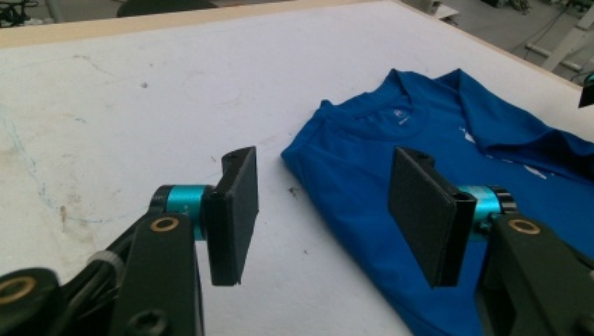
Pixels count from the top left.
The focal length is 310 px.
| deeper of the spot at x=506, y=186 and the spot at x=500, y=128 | spot at x=500, y=128 |
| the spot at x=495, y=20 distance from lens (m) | 3.162 |
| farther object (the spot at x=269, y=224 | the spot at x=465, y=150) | spot at x=465, y=150 |
